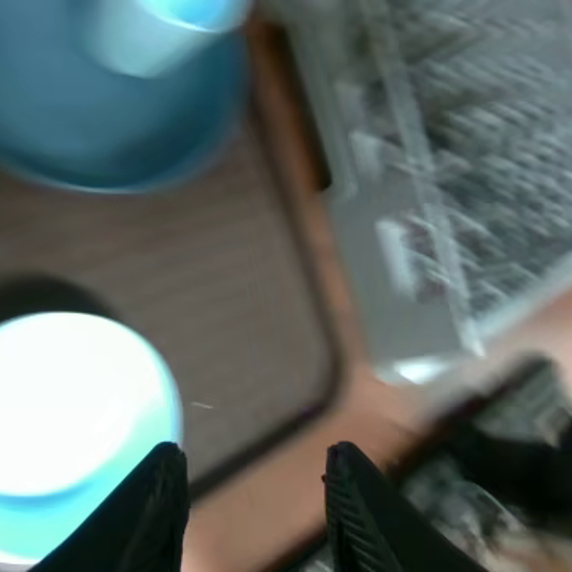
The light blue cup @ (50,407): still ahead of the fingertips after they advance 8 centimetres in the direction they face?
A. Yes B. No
A

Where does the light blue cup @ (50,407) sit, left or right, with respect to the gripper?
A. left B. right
A

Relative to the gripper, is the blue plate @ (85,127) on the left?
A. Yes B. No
A

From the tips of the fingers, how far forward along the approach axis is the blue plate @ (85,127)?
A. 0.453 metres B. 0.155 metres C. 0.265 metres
C

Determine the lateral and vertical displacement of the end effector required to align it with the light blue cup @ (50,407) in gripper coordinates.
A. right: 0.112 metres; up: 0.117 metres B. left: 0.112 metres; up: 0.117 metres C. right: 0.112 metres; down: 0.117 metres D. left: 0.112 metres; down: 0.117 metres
D

